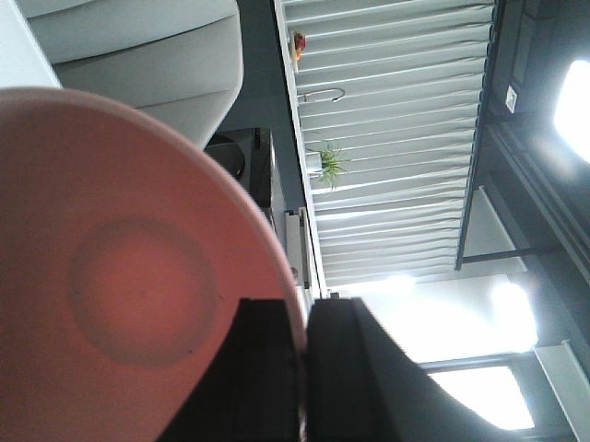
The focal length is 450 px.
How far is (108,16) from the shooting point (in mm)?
918

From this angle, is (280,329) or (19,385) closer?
(280,329)

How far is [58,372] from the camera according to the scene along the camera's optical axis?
0.170 m

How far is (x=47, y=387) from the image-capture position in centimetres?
16.6

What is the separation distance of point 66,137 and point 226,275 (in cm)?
6.9

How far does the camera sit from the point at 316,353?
98mm

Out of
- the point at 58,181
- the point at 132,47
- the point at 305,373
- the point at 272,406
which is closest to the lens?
the point at 272,406

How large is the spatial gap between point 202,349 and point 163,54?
0.967 meters

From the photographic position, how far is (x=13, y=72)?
0.463m

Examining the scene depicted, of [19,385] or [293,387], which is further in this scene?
[19,385]

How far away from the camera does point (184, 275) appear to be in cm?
17.3

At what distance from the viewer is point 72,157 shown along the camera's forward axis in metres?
0.148

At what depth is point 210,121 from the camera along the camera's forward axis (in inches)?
42.16

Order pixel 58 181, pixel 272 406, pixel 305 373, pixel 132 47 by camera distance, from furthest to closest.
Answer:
pixel 132 47 → pixel 58 181 → pixel 305 373 → pixel 272 406

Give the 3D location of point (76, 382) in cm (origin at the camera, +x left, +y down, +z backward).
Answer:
(8.0, 6.4, -17.1)

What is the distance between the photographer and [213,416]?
0.078m

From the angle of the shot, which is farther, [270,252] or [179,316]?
[179,316]

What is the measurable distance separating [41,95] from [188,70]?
38.40 inches

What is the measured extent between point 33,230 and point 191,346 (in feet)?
0.233

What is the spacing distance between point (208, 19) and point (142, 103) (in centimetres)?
24.0

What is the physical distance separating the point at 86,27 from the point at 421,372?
40.30 inches

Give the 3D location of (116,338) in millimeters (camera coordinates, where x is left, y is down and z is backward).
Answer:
(69, 50, -179)

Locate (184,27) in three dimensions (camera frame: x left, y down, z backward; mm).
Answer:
(236, -403, -1005)
